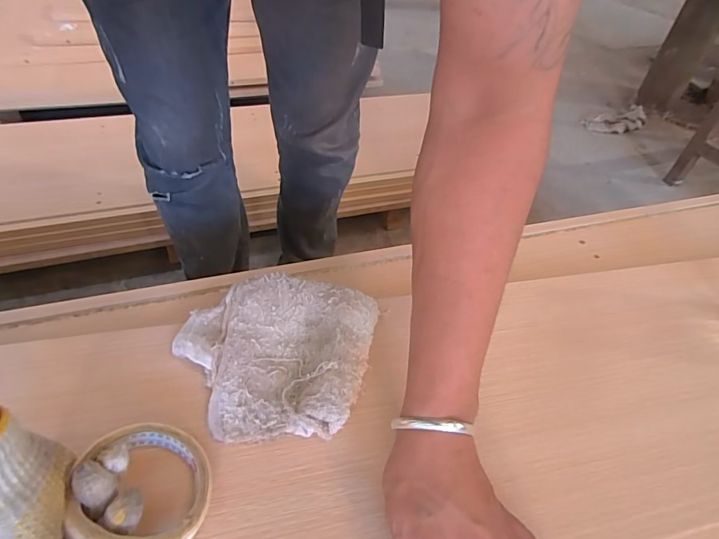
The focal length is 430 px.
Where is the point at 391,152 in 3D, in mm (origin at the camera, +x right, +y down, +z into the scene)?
(87, -318, 1177)

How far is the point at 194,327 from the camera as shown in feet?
1.40

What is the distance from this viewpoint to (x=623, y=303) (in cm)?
53.9

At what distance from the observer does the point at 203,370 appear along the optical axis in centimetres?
40.8

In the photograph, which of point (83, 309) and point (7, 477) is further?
point (83, 309)

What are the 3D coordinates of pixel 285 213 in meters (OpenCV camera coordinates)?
(-0.138, -0.105, 0.809)

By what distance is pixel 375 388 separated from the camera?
41.6 cm

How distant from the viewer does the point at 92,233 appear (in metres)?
0.87

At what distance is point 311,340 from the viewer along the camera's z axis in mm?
437

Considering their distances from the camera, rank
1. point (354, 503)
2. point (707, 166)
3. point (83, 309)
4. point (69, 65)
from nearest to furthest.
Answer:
point (354, 503), point (83, 309), point (69, 65), point (707, 166)

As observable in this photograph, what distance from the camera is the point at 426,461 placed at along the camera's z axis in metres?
0.28

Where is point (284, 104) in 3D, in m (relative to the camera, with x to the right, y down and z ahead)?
(-0.116, -0.254, 0.666)

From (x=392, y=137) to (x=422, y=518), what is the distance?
1036mm

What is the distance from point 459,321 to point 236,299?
0.810 ft

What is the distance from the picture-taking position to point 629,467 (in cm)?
38.3

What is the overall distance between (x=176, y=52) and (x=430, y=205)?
1.262 feet

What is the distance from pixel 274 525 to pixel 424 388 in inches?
6.21

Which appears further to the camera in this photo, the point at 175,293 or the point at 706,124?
the point at 706,124

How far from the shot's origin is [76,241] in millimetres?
858

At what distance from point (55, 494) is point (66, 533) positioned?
2.6cm

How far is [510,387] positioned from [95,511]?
0.36 metres

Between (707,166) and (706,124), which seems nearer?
(706,124)

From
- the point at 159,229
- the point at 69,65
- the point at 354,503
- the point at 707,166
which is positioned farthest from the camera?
the point at 707,166
